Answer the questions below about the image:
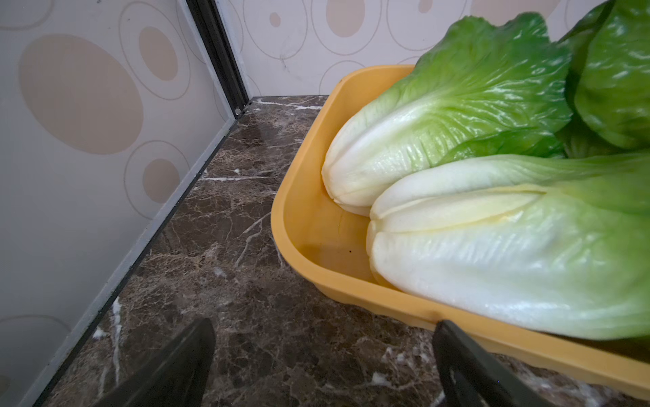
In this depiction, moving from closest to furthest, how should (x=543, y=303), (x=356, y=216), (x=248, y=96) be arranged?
(x=543, y=303) < (x=356, y=216) < (x=248, y=96)

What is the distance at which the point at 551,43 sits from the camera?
0.147 m

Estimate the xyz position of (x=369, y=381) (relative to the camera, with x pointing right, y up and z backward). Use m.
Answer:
(0.030, -0.107, -0.145)

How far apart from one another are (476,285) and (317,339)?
0.111 metres

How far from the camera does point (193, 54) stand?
1.181 ft

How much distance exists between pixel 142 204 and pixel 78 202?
0.218 feet

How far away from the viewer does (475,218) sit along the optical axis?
0.110m

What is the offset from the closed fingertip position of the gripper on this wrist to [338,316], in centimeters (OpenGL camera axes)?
(1.2, -2.9, -7.6)

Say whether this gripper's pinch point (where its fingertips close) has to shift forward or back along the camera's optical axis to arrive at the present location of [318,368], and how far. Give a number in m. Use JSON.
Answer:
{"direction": "forward", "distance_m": 0.057}

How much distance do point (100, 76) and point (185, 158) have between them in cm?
13.2

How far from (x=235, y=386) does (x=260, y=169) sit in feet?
0.678

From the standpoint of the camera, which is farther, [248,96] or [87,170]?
[248,96]

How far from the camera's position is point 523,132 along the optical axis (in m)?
0.146

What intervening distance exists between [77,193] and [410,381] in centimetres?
33.4

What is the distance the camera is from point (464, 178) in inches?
5.51

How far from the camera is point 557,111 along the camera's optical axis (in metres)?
0.143

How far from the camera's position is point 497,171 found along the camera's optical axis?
136mm

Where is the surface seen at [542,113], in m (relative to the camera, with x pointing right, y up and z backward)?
(0.138, 0.053, -0.143)

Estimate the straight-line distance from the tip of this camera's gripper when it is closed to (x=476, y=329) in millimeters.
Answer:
66

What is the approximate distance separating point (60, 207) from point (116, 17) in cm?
20.2

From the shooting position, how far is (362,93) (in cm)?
26.4

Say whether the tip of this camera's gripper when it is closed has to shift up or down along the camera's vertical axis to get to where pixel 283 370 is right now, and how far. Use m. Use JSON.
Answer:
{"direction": "down", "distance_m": 0.056}

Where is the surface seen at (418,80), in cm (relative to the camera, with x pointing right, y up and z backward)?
(7.5, 8.9, -17.7)

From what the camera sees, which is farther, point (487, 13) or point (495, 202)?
point (487, 13)

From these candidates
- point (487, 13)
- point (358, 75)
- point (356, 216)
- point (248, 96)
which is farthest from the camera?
point (248, 96)

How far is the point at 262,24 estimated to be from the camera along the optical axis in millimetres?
365
